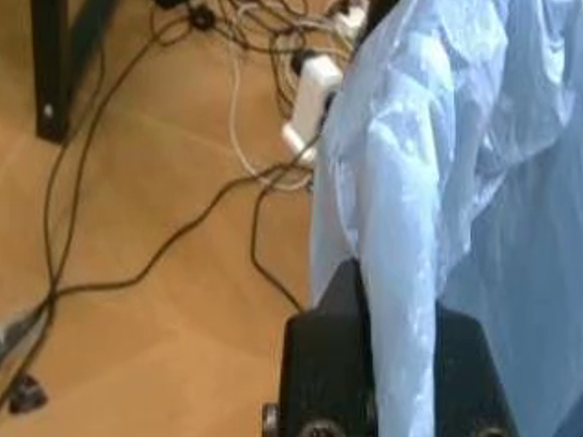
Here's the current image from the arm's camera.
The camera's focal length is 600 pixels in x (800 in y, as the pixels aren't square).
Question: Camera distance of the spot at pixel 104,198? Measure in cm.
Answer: Depth: 117.0 cm.

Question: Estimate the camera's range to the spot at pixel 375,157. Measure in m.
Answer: I'd say 0.100 m.

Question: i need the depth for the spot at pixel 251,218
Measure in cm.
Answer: 123.3 cm.

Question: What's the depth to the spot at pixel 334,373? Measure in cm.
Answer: The spot at pixel 334,373 sits about 9.8 cm away.

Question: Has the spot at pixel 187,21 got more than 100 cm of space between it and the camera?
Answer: Yes

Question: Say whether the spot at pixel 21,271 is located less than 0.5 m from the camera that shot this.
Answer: No

